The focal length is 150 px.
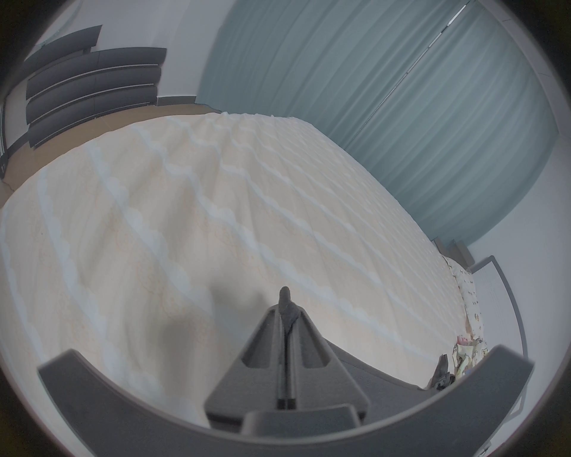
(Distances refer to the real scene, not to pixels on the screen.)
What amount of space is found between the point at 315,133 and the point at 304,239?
76.9 centimetres

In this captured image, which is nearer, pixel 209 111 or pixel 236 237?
pixel 236 237

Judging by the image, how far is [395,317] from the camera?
0.200m

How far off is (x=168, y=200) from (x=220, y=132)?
20.1 centimetres

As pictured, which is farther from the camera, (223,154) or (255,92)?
(255,92)

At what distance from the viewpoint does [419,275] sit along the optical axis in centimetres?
37.0

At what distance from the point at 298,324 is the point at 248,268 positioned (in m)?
0.080

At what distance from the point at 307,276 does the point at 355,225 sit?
0.629 ft

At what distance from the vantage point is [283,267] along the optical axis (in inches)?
6.32

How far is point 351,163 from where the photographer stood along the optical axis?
70.2cm

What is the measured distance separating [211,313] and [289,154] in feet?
1.186

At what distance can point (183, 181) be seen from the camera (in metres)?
0.155

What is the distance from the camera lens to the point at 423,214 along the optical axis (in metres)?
1.123

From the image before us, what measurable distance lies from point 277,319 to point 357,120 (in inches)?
53.60

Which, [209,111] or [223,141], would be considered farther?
[209,111]

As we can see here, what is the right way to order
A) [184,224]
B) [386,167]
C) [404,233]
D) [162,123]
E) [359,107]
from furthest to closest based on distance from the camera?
[386,167] → [359,107] → [404,233] → [162,123] → [184,224]

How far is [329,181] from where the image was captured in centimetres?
37.3

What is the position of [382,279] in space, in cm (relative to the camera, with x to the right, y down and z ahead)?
(17.6, 9.1, 24.1)

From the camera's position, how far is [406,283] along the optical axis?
289mm

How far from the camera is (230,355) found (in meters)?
0.089

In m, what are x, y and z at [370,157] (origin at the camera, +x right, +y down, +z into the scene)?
(0.685, -0.565, 1.071)

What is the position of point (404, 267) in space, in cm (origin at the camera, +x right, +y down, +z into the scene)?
(31.1, 9.9, 33.1)

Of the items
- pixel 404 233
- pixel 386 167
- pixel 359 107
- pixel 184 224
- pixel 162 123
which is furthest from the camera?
pixel 386 167
